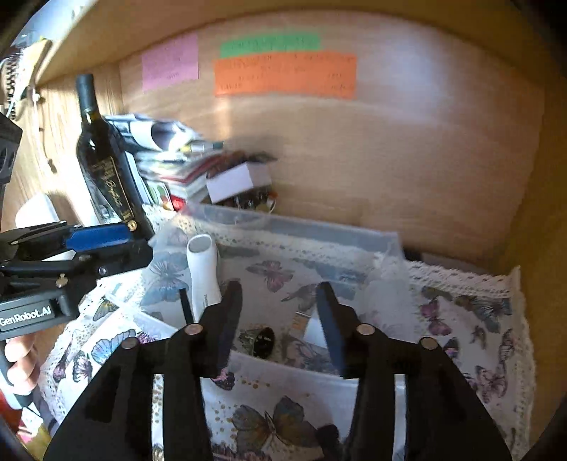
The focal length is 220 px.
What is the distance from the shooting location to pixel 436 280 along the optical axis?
9.37 inches

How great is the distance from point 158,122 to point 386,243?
313 mm

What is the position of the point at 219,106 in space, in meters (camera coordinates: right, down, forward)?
(-0.092, -0.199, 0.286)

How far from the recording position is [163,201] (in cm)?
28.7

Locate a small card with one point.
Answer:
(301, 325)

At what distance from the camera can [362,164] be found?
10.77 inches

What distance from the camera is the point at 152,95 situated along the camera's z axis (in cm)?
29.9

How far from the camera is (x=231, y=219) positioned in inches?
10.61

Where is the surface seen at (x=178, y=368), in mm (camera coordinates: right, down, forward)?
(-33, 44, 57)

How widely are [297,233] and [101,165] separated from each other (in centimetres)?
26.6

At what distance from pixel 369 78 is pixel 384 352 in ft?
0.91

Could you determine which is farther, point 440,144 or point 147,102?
point 147,102

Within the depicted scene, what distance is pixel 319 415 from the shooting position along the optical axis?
0.450 ft

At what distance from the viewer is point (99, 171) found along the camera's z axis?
196 mm

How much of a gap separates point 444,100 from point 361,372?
0.30 metres

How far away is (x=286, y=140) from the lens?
291mm
